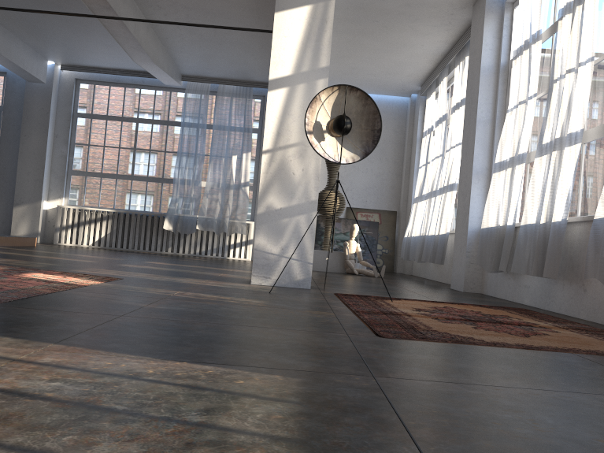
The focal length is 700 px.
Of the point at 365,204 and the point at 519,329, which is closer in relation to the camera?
the point at 519,329

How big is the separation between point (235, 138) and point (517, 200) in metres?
9.13

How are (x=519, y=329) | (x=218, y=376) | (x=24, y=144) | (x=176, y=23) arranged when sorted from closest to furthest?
(x=218, y=376)
(x=519, y=329)
(x=176, y=23)
(x=24, y=144)

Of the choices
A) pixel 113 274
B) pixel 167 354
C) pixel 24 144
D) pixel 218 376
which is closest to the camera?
pixel 218 376

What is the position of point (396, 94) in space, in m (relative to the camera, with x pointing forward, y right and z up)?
(15.60, 2.12, 2.95)

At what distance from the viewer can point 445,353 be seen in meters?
3.02

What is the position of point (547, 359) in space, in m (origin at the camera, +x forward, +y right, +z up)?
(3.09, 1.09, -0.59)

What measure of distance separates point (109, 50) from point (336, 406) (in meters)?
13.3

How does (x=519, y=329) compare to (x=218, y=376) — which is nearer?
(x=218, y=376)

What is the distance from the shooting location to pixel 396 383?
2221 mm

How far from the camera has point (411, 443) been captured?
4.99 ft

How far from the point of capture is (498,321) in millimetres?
4778

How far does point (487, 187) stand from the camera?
8976 mm

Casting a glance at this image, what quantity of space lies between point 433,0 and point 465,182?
2594 mm

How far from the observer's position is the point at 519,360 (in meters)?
2.99

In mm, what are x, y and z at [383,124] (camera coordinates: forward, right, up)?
(15864, 1847, 2333)

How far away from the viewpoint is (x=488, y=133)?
900cm

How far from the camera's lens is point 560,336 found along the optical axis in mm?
4147

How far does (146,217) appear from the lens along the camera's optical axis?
50.6ft

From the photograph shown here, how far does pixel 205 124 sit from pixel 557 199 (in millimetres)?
10646

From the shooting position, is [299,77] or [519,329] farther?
[299,77]

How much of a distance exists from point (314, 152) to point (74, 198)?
403 inches

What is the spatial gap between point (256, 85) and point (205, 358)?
13.7 meters
